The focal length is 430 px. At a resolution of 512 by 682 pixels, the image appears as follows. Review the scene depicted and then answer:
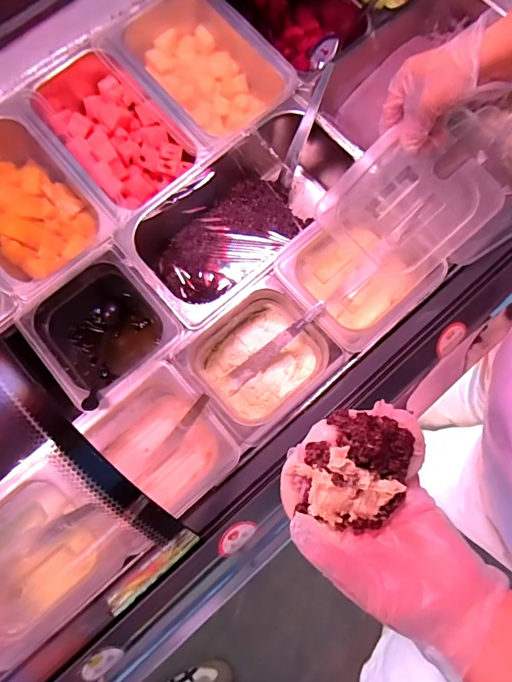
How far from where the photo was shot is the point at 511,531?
1.486ft

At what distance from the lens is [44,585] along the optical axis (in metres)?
0.485

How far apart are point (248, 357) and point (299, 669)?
1123mm

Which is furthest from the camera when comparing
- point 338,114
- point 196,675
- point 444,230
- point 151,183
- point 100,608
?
point 196,675

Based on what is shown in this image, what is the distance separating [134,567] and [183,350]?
25.5cm

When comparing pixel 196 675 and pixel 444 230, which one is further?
pixel 196 675

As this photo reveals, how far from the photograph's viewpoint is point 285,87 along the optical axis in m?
0.592

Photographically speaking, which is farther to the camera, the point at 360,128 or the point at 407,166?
the point at 360,128

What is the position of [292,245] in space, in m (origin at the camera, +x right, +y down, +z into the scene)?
(0.047, -0.124, 0.551)

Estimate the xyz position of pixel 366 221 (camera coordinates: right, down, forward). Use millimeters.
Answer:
(145, -157, 558)

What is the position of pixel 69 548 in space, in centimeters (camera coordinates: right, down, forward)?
(-21.7, 24.2, 49.7)

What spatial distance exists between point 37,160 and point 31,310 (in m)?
0.275

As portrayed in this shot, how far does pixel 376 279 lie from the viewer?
1.798 feet

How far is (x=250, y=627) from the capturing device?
1.238 m

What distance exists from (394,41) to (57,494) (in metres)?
0.880

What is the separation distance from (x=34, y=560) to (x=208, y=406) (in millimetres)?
265

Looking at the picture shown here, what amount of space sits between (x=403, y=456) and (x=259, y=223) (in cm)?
40.1

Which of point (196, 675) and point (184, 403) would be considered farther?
point (196, 675)

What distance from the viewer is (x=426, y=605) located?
0.931ft

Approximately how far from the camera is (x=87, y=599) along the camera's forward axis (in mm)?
479

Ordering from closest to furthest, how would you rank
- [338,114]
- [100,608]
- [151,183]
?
[100,608] → [151,183] → [338,114]

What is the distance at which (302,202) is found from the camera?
0.664 meters

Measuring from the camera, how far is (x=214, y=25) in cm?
62.7
